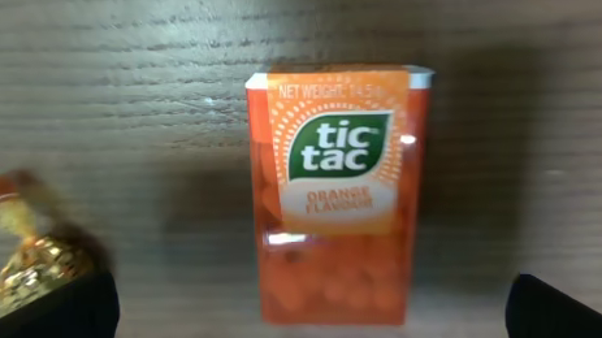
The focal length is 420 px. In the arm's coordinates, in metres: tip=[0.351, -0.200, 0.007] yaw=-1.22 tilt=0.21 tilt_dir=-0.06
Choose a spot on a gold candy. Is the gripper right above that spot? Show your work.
Gold candy: at (26, 267)
Spot straight below the gripper: (303, 293)
Gap right in the image ≈ -0.069 m
Gap up in the image ≈ 0.003 m
Image right, in the arm's axes = (cos(yaw), sin(yaw)) = (cos(-1.22), sin(-1.22)) = (0.344, -0.939)
Image up, in the arm's axes = (-sin(yaw), cos(yaw)) = (0.939, 0.344)
Move = gap right × image right + gap up × image up = -0.069 × (0.344, -0.939) + 0.003 × (0.939, 0.344) = (-0.021, 0.066) m
Goal = tip + move = (0.351, -0.200) + (-0.021, 0.066) = (0.330, -0.134) m
Length of the move = √((-0.021)² + 0.066²) = 0.069 m
Lined up (within 0.02 m)? 0.069 ≥ 0.02, so no
